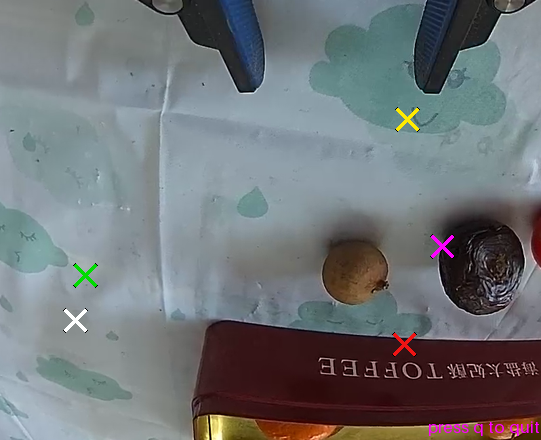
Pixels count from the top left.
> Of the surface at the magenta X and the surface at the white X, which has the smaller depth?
the surface at the magenta X
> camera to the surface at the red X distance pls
roughly 19.8 cm
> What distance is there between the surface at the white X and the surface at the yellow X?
roughly 20.2 cm
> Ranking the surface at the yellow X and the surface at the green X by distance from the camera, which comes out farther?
the surface at the green X
